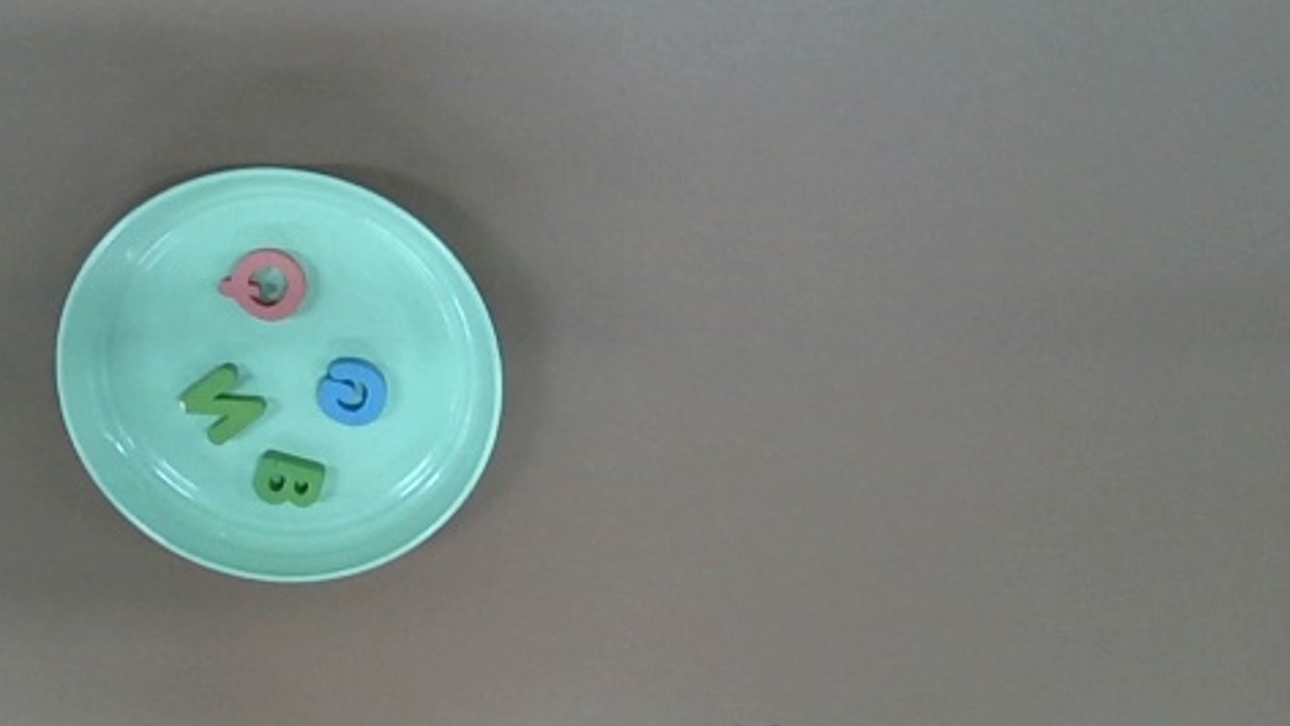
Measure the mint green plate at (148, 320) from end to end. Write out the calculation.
Real span ≈ 19.6 cm
Opposite edges: (58, 375), (500, 375)
Span in the image = 500 - 58 = 442 px
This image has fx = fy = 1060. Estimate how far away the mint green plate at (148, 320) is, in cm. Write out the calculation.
Depth = focal length × real span / span in the image = 1060 × 19.6 / 442 = 47.0 cm
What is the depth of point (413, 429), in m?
0.502
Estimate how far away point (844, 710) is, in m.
0.566
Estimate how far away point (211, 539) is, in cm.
50.7
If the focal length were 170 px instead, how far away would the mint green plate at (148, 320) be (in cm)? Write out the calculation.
Depth = focal length × real span / span in the image = 170 × 19.6 / 442 = 7.5 cm
